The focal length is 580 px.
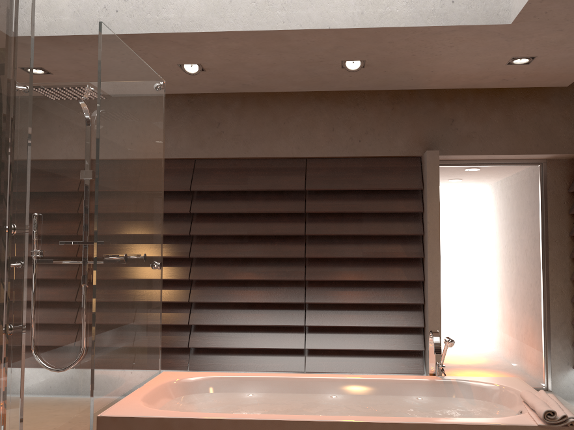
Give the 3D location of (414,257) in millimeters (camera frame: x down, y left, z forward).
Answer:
(349, -1054, 4723)

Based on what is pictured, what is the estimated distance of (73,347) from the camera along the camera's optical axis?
3394mm

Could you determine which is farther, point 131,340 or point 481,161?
point 481,161

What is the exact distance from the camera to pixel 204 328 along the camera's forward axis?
494cm

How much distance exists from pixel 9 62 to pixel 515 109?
179 inches

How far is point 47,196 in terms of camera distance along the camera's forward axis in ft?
11.4

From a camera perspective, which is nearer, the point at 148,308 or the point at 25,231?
the point at 25,231

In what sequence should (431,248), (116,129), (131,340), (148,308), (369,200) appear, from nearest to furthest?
(116,129)
(131,340)
(148,308)
(431,248)
(369,200)

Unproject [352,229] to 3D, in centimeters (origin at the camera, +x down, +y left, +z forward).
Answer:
(12, -55, 481)

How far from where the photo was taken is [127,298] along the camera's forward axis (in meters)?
2.84

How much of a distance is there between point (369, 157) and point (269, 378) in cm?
240

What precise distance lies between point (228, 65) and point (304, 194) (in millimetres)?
1342

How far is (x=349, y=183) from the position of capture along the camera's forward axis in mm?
4839

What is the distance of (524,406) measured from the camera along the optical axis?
2716 mm

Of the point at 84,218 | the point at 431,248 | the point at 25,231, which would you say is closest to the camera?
the point at 25,231

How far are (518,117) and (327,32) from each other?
2.18 meters

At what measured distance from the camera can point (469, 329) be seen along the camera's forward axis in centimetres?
499

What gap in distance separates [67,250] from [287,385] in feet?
4.96

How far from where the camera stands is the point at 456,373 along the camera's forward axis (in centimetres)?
498

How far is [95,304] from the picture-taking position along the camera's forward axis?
2485mm

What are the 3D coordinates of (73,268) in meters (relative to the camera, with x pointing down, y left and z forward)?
(0.31, 1.25, 3.42)

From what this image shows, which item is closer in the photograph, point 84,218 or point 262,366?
point 84,218

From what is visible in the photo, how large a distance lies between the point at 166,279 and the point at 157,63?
183cm
